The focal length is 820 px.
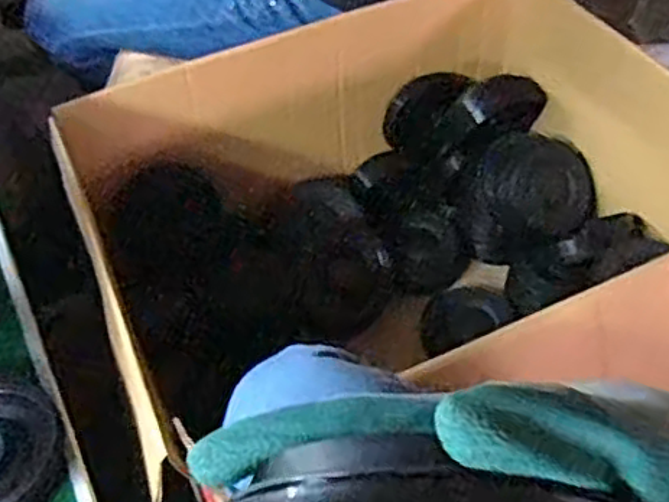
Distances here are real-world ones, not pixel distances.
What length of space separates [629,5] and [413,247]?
4.638 ft

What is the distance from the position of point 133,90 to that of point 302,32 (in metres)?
0.216

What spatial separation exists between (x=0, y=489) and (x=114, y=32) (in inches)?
27.52

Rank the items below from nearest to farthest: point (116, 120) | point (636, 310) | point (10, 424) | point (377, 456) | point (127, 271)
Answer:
point (377, 456), point (10, 424), point (636, 310), point (116, 120), point (127, 271)

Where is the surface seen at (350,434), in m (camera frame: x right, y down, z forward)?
(0.005, 0.054, 0.244)

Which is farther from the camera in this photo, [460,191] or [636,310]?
[460,191]

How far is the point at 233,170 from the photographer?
3.462 feet

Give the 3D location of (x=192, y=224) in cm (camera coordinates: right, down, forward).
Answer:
(-18.2, -3.5, 104.9)

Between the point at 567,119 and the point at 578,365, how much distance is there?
47.2 centimetres

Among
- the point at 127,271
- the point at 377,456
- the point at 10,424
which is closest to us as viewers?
the point at 377,456

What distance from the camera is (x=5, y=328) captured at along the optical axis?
684 mm

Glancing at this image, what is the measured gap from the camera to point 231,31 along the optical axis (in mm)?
1064

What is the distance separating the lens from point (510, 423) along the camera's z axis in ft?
0.653

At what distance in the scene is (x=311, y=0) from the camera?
1010mm

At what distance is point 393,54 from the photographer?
3.400 feet

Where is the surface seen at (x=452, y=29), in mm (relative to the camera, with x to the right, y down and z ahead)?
(150, -281, 1023)

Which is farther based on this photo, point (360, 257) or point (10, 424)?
point (360, 257)

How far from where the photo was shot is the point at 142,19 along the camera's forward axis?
109.2 centimetres

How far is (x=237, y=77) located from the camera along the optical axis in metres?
0.975

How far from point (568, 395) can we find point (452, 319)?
2.957ft

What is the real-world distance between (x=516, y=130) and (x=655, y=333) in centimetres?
44.4

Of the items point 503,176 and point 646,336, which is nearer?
point 646,336

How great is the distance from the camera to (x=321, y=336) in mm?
1109
